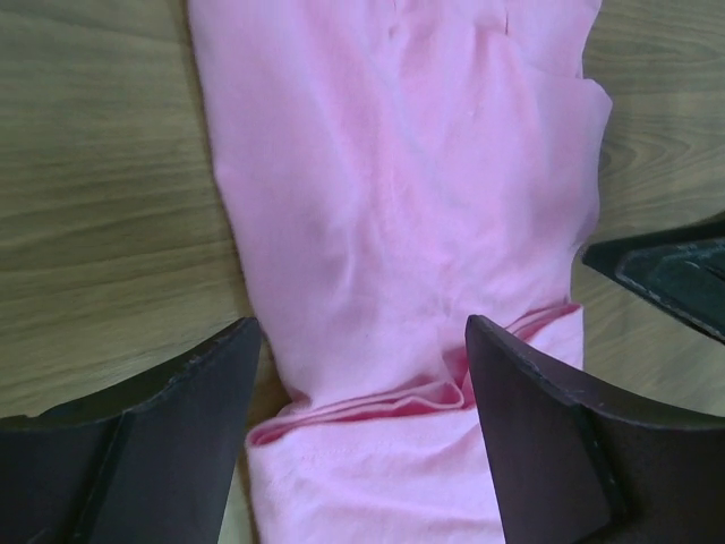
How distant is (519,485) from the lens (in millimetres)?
100

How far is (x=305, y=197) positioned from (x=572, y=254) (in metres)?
0.191

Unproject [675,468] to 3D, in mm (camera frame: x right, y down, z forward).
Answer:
(37, 24, 51)

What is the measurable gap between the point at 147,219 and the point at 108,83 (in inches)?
1.82

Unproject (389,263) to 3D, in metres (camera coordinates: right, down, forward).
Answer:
(0.012, -0.003, 0.200)

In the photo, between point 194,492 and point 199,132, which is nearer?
point 194,492

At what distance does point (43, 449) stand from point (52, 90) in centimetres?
13.2

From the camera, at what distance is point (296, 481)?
184 mm

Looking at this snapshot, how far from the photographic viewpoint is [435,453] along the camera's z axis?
0.705 feet

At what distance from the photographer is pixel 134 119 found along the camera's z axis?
0.500 feet

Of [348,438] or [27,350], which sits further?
[348,438]

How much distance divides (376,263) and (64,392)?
0.127m

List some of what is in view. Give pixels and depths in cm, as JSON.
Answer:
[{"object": "pink t-shirt", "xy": [397, 204], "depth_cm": 20.1}]

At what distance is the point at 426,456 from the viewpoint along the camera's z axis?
0.212 m

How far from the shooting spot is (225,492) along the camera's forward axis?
0.381ft

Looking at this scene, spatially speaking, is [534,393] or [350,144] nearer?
[534,393]

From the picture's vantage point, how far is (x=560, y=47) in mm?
249

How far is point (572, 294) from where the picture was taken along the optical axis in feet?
1.020
